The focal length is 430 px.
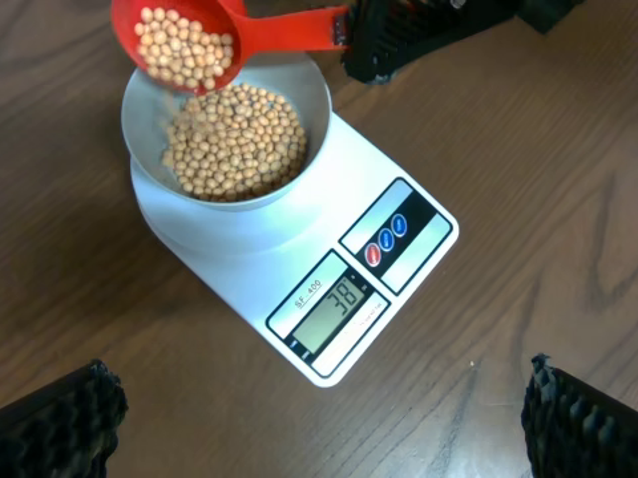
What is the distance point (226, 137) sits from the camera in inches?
11.04

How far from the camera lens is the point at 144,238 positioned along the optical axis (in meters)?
0.31

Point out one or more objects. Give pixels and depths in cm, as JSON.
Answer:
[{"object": "bowl", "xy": [311, 108], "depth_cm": 28.0}]

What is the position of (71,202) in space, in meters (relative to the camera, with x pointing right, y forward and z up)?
(-0.181, 0.315, 0.027)

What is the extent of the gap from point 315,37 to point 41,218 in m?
0.24

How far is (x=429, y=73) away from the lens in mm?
362

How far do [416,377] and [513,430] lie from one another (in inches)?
2.92

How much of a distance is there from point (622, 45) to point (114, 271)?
46.9 cm

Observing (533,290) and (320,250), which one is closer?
(320,250)

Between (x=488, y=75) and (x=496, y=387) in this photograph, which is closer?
(x=496, y=387)

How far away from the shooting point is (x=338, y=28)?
0.20m

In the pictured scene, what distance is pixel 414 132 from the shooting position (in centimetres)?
34.6

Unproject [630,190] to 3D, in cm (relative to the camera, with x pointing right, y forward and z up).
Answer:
(25.3, 34.3, 3.9)

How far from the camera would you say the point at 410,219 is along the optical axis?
0.31m

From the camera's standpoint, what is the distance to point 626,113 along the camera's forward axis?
363 mm

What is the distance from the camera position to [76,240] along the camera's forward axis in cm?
30.8

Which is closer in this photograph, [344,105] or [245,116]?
[245,116]

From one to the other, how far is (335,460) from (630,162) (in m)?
0.33
